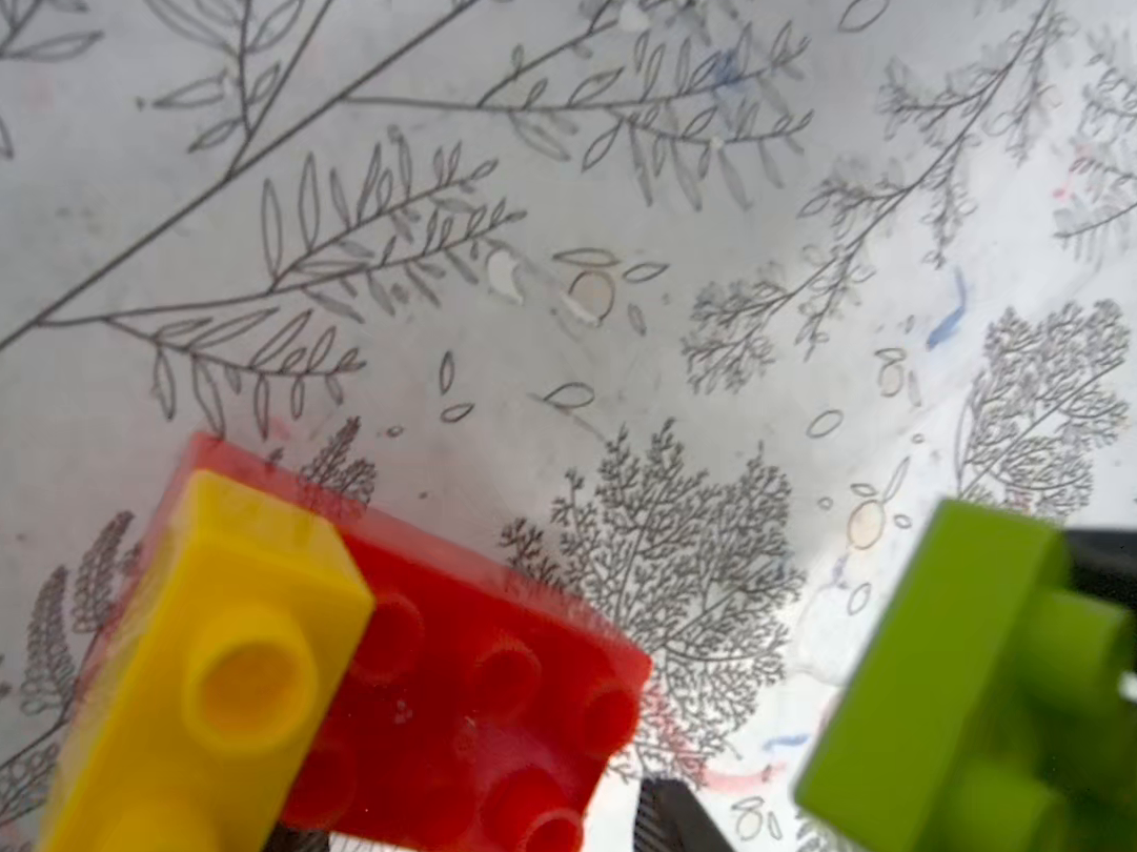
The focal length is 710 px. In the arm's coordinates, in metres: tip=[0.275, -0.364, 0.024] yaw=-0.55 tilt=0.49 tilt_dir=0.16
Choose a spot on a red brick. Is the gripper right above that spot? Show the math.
Red brick: pixel (478, 715)
Where the gripper would land: (472, 813)
Error right in the image ≈ -0.003 m
Error up in the image ≈ 0.019 m
Image right, in the arm's axes = (cos(yaw), sin(yaw)) = (cos(-0.55), sin(-0.55)) = (0.853, -0.523)
Image up, in the arm's axes = (-sin(yaw), cos(yaw)) = (0.523, 0.853)
Move = error right * image right + error up * image up = -0.003 * (0.853, -0.523) + 0.019 * (0.523, 0.853) = (0.007, 0.018) m
Target = tip + move = (0.275, -0.364) + (0.007, 0.018) = (0.282, -0.346) m
Distance to move = sqrt(0.007^2 + 0.018^2) = 0.019 m
Lined up (within 0.02 m)? 0.019 < 0.02, so yes
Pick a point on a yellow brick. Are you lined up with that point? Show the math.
Yellow brick: pixel (203, 739)
Where the gripper would land: (472, 813)
Error right in the image ≈ -0.032 m
Error up in the image ≈ 0.033 m
Image right, in the arm's axes = (cos(yaw), sin(yaw)) = (cos(-0.55), sin(-0.55)) = (0.853, -0.523)
Image up, in the arm's axes = (-sin(yaw), cos(yaw)) = (0.523, 0.853)
Move = error right * image right + error up * image up = -0.032 * (0.853, -0.523) + 0.033 * (0.523, 0.853) = (-0.010, 0.045) m
Target = tip + move = (0.275, -0.364) + (-0.010, 0.045) = (0.265, -0.319) m
Distance to move = sqrt((-0.010)^2 + 0.045^2) = 0.046 m
Lined up (within 0.02 m)? 0.046 >= 0.02, so no
